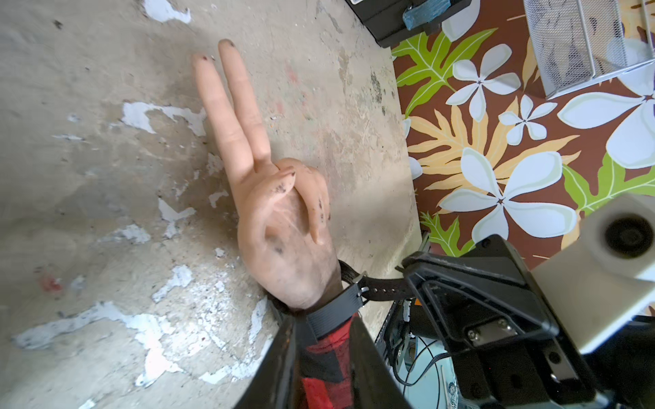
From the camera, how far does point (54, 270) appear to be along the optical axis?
0.102 meters

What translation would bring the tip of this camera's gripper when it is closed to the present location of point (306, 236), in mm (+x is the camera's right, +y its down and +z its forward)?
(-13, -27, 66)

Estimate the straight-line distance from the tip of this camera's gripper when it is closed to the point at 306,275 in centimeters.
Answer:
6.2

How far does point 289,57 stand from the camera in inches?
9.81

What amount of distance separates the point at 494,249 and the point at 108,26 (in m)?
0.287

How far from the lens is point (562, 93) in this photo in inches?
18.63

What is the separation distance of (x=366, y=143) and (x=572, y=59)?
0.460 m

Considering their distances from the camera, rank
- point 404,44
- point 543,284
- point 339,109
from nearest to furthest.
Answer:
point 543,284, point 339,109, point 404,44

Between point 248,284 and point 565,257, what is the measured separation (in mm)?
223

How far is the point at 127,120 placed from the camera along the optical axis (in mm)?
129

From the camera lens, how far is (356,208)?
13.40 inches

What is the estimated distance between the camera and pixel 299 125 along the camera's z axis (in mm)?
253

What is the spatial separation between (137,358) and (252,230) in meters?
0.087

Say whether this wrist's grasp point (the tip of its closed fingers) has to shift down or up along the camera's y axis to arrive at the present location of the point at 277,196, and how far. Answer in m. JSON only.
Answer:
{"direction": "up", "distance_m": 0.053}

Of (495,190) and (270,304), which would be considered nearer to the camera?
(270,304)

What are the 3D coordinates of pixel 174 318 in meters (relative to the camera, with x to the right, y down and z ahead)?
(-0.091, 0.067, 0.138)

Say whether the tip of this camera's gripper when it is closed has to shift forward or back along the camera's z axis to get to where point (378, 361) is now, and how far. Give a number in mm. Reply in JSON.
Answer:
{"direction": "back", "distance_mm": 25}

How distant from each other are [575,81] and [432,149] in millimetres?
286

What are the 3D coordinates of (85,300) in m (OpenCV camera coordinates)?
(-0.114, 0.044, 0.109)

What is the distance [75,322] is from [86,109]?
97mm

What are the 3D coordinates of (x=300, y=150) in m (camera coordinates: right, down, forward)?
(-0.027, -0.052, 0.249)

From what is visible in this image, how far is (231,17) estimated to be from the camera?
0.193 metres

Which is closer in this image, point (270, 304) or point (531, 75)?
point (270, 304)

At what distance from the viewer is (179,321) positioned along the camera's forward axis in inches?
5.54

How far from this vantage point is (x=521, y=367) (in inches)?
5.63

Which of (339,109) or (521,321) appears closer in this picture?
(521,321)

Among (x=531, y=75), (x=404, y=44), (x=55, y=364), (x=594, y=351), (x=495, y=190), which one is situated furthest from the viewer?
(x=404, y=44)
